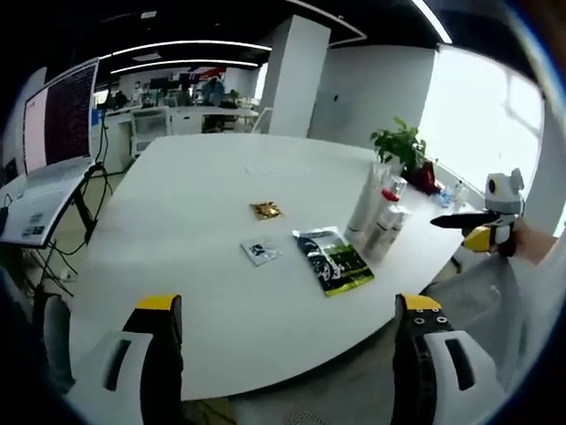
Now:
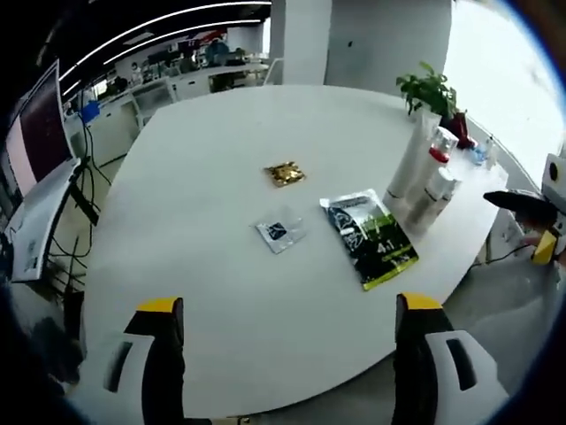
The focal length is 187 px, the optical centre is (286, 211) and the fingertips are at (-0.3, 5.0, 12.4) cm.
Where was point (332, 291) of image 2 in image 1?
[301, 295]
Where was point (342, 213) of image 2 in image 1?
[310, 242]
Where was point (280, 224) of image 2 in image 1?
[260, 245]
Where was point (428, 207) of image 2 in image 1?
[380, 236]
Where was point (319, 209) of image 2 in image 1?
[292, 238]
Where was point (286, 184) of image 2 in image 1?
[266, 218]
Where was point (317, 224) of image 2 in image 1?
[290, 248]
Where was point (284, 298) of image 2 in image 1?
[262, 298]
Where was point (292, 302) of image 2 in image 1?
[268, 300]
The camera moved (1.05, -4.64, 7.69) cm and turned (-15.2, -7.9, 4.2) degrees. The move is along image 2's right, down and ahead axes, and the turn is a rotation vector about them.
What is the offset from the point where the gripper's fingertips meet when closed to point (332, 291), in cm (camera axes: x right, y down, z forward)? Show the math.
In image 1: (301, 295)
Lens distortion: small
With the camera's turn undone = (301, 295) rotated by (15.2, 7.9, -4.2) degrees = (329, 240)
Parallax in y = 240 - 291 = -51 px
Pixels from centre = 240 - 211 = 29 px
Depth = (focal length · move down - pixels from centre · move ahead) / parallax = (187 · (-4.64) - 29 · 7.69) / (-51) = (-867.68 - 223.01) / (-51) = -1090.69 / (-51) = 21.4 cm
Right of the camera ≈ 5.8 cm
Down from the camera ≈ 10.0 cm
Offset = (right, down, depth) - fingertips = (5.8, 10.0, 21.4) - (-0.3, 5.0, 12.4) = (6.1, 5.0, 9.0) cm
If I closed now, would that point be between the fingertips? no
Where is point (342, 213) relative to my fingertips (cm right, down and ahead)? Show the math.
In image 1: (310, 242)
Lens distortion: small
With the camera's turn undone = (310, 242) rotated by (15.2, 7.9, -4.2) degrees = (337, 189)
Parallax in y = 189 - 213 = -24 px
Pixels from centre = 189 - 211 = -22 px
Depth = (focal length · move down - pixels from centre · move ahead) / parallax = (187 · (-4.64) - (-22) · 7.69) / (-24) = (-867.68 - (-169.18)) / (-24) = -698.5 / (-24) = 29.1 cm
Right of the camera ≈ 9.0 cm
Down from the camera ≈ 0.4 cm
Offset = (right, down, depth) - fingertips = (9.0, 0.4, 29.1) - (-0.3, 5.0, 12.4) = (9.3, -4.6, 16.7) cm
If I closed now, would that point be between the fingertips? no
